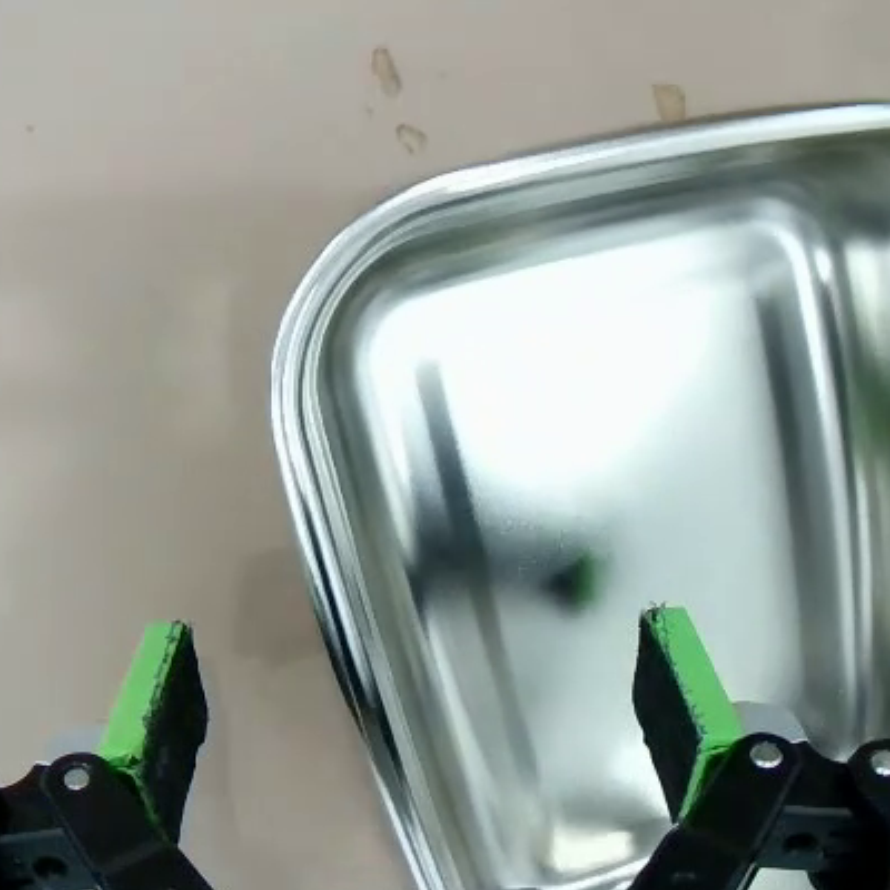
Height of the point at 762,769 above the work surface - 0.082 metres
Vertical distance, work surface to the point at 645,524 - 0.000 metres
